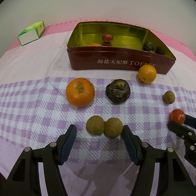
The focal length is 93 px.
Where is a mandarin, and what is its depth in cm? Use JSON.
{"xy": [80, 92], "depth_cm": 11.4}
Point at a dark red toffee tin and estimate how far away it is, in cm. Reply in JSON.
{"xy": [113, 63], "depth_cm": 15.9}
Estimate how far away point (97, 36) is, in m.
0.237
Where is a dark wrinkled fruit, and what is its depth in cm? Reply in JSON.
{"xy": [117, 91], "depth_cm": 12.8}
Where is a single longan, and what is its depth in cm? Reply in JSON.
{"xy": [169, 97], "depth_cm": 13.1}
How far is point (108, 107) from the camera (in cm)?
13.9
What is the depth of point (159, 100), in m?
0.148
